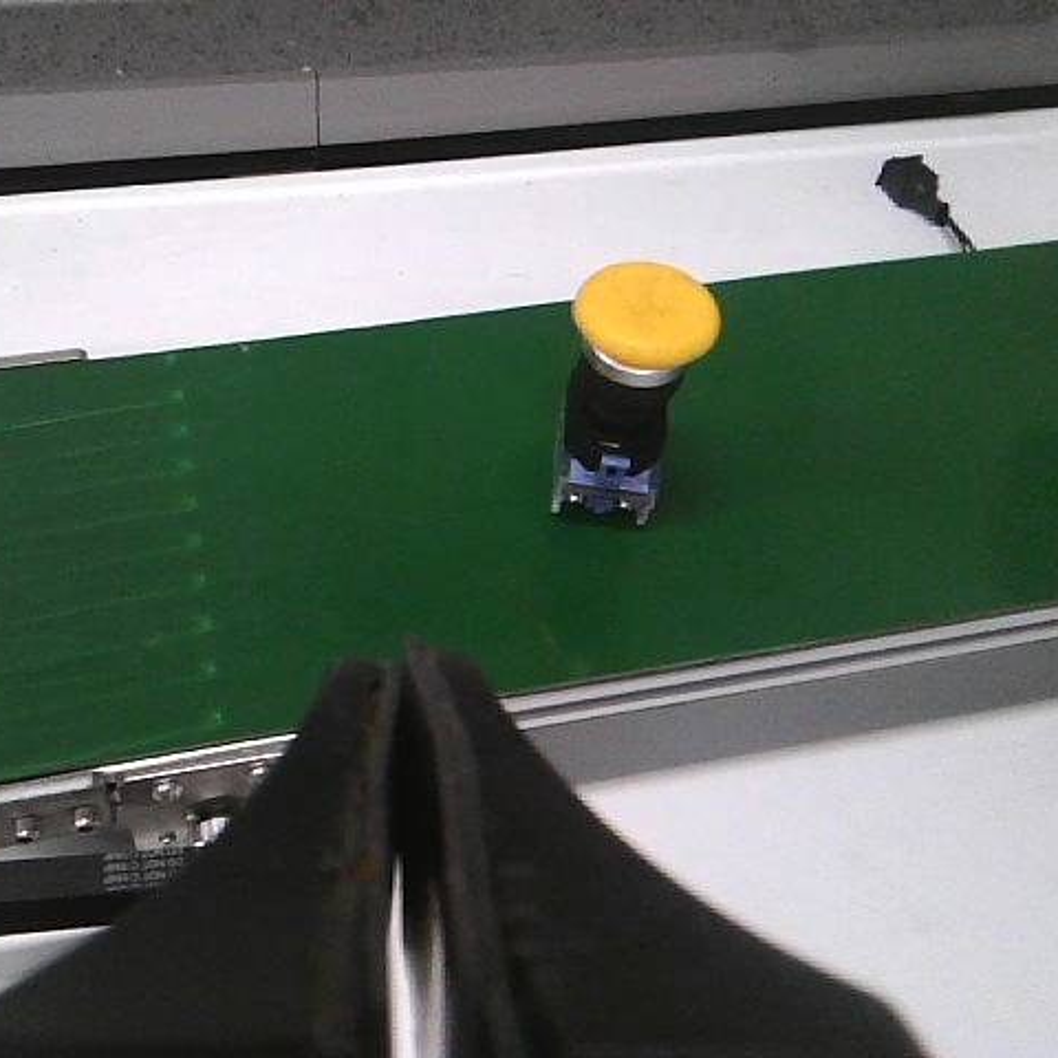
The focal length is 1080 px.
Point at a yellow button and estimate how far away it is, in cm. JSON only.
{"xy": [644, 314], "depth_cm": 27.3}
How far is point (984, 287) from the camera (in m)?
0.401
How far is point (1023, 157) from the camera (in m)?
0.567
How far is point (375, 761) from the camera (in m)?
0.092
